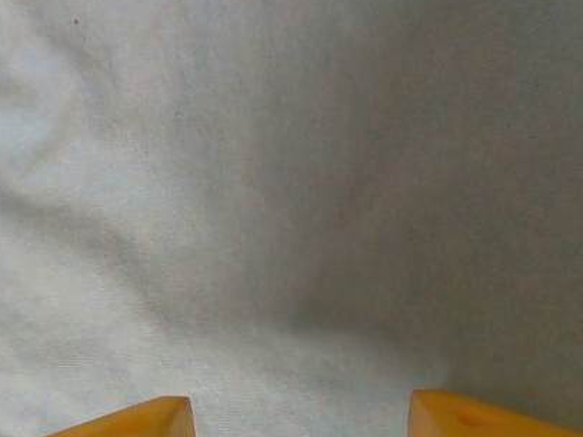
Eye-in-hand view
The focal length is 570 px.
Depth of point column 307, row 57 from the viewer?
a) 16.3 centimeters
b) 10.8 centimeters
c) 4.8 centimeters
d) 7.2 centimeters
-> b
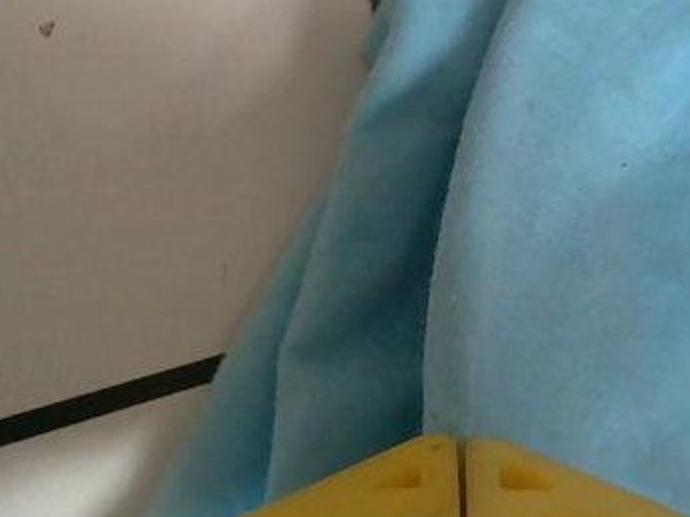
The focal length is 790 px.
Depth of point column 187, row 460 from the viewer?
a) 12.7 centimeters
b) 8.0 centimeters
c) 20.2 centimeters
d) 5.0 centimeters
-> a
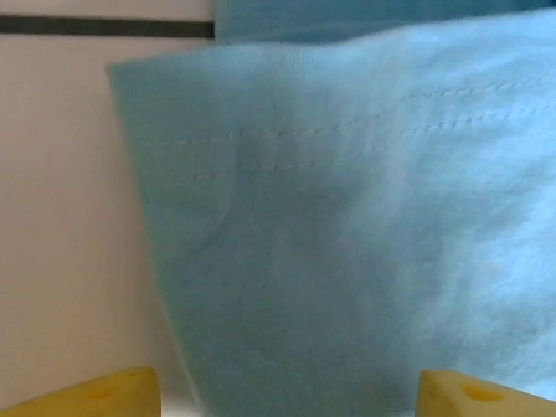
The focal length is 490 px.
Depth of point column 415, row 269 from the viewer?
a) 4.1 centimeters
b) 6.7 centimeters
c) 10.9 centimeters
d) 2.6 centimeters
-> c
